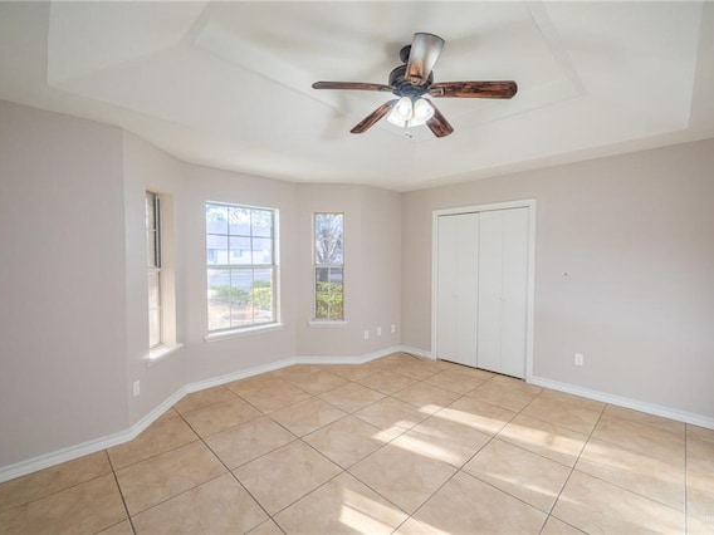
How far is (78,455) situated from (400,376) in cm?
294

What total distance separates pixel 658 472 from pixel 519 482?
98 centimetres

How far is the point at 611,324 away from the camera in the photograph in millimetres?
3014

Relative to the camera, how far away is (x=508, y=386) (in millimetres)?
3492

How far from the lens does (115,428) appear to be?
2.54 meters

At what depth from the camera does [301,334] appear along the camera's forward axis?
434 cm

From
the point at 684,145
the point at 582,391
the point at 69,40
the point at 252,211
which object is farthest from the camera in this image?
the point at 252,211

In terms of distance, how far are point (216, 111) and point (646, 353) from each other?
4.26 metres

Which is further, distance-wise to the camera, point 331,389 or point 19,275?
point 331,389

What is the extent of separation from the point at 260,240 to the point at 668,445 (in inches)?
172

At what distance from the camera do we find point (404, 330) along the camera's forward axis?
485 cm

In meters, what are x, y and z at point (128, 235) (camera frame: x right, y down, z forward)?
(-1.79, -0.25, 2.60)

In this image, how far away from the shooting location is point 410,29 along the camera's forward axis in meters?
1.90

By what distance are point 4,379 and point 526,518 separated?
130 inches

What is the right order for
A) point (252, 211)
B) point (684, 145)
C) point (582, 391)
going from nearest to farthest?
point (684, 145), point (582, 391), point (252, 211)

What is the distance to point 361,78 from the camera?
2431mm

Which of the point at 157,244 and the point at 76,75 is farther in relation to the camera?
the point at 157,244

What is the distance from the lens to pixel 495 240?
12.5 ft

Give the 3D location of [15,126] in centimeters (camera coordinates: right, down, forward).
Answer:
(-219, -91, 215)

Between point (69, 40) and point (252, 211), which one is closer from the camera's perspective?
point (69, 40)

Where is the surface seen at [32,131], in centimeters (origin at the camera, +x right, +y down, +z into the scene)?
(-214, -90, 220)

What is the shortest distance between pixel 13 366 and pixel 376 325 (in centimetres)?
347

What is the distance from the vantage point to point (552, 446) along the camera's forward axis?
237cm
